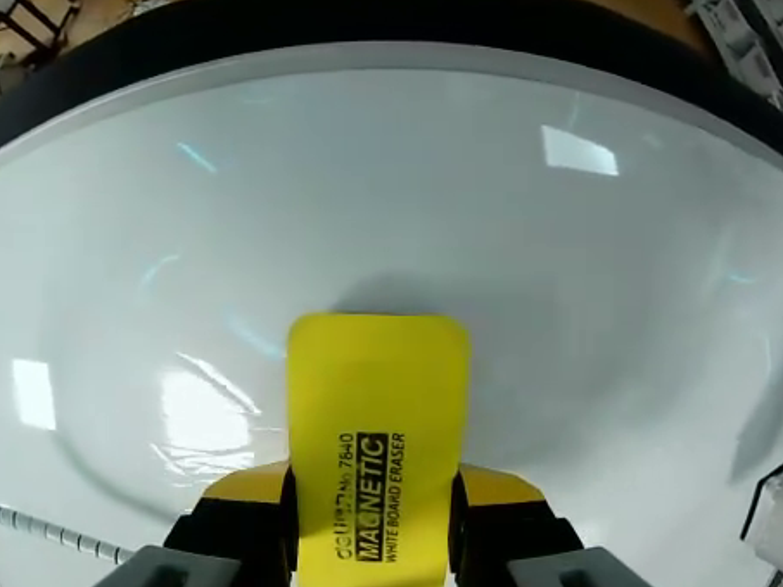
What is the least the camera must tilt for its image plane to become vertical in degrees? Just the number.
86
